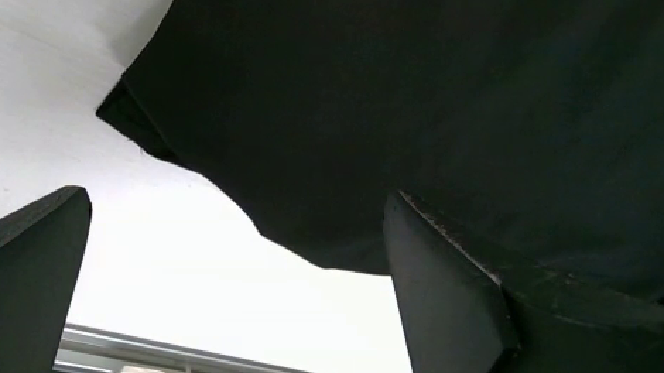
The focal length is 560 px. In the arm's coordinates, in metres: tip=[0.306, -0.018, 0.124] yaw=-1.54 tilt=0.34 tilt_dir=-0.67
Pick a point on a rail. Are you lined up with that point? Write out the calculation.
Rail: at (236, 363)
Where the gripper would land: (185, 27)
Error right in the picture ≈ 0.017 m
Error up in the picture ≈ -0.278 m
Picture right, in the arm's axes = (cos(yaw), sin(yaw)) = (cos(-1.54), sin(-1.54)) = (0.031, -1.000)
Picture up, in the arm's axes = (-sin(yaw), cos(yaw)) = (1.000, 0.031)
Move = error right × picture right + error up × picture up = 0.017 × (0.031, -1.000) + (-0.278) × (1.000, 0.031) = (-0.277, -0.026) m
New position = tip + move = (0.306, -0.018) + (-0.277, -0.026) = (0.029, -0.044) m
Length of the move = √((-0.277)² + (-0.026)²) = 0.278 m
Lined up (within 0.02 m)? 0.278 ≥ 0.02, so no
